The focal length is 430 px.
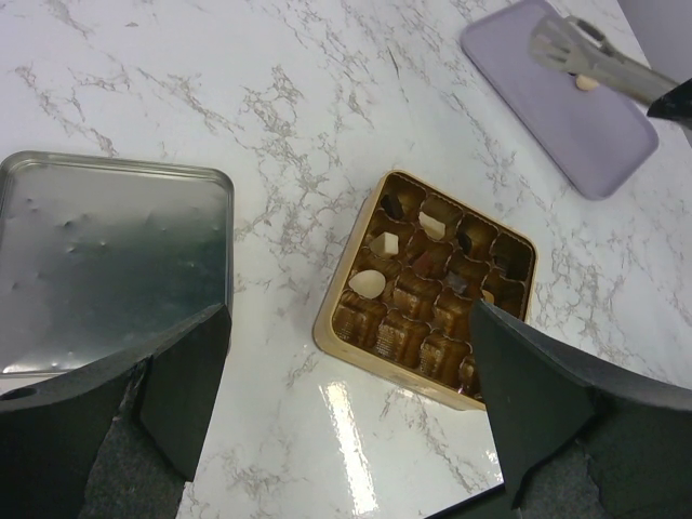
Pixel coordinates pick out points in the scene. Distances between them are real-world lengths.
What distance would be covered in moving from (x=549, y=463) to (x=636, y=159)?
0.69m

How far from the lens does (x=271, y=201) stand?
41.9cm

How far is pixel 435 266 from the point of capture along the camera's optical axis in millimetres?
415

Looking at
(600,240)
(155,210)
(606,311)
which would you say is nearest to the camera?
(155,210)

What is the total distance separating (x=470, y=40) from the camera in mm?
588

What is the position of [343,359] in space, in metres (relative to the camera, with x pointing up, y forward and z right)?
(-0.089, 0.383, -0.008)

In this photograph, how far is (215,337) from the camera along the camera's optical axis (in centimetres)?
13.5

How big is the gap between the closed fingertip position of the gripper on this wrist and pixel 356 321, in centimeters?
24.5

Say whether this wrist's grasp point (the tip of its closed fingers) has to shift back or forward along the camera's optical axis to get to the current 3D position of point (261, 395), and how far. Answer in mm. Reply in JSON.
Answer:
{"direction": "forward", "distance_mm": 211}

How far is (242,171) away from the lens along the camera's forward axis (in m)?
0.42

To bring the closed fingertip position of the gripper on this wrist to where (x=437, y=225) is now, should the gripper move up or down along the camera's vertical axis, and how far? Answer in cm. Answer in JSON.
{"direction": "up", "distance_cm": 5.6}

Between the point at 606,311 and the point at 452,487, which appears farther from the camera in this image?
the point at 606,311

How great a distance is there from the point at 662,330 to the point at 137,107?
663 mm

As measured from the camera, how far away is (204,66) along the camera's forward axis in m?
0.44

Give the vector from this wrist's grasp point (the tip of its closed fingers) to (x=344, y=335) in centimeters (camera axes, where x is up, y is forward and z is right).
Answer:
(-5.0, 24.1, -0.5)

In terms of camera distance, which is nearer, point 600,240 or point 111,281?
point 111,281

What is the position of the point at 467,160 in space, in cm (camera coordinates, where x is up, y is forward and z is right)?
(12.4, 51.9, 14.2)

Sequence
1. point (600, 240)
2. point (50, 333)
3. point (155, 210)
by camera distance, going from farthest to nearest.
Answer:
point (600, 240), point (155, 210), point (50, 333)

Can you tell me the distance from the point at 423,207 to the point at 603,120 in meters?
0.40

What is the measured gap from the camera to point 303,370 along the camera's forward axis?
1.241 ft

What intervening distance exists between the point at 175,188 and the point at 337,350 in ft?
0.69

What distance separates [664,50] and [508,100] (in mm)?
416

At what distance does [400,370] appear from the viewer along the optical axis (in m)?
0.35

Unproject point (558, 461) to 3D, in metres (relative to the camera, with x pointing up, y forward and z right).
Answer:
(-0.041, 0.086, 0.042)

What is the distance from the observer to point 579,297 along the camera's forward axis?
1.669 feet

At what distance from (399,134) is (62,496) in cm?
47.9

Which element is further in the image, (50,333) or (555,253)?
(555,253)
